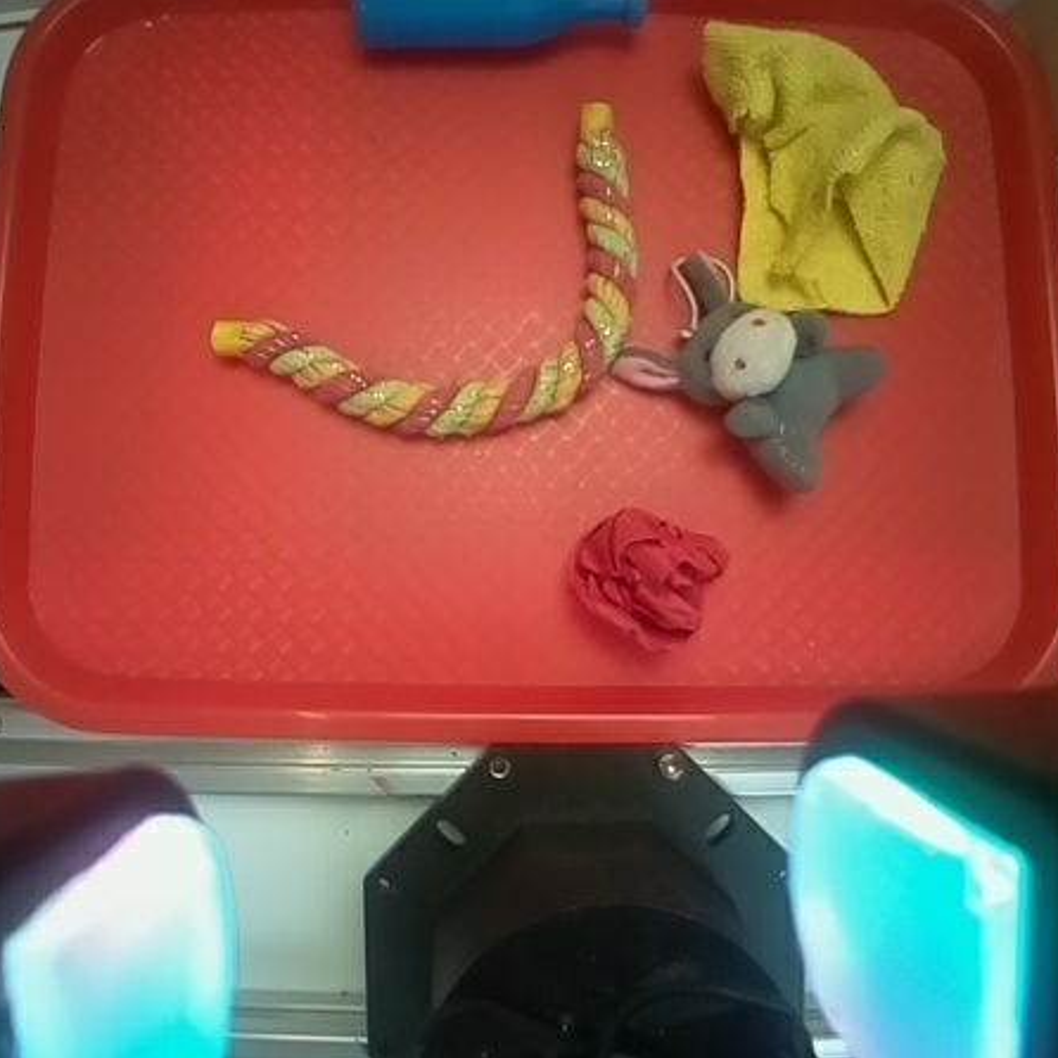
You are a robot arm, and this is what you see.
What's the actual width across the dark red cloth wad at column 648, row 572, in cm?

roughly 4 cm

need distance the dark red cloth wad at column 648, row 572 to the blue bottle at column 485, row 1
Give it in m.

roughly 0.21 m

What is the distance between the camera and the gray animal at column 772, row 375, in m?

roughly 0.25 m

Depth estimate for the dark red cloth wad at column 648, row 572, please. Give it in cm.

roughly 25 cm

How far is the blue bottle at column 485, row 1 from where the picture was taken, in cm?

roughly 27 cm

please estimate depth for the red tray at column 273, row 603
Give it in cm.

roughly 29 cm

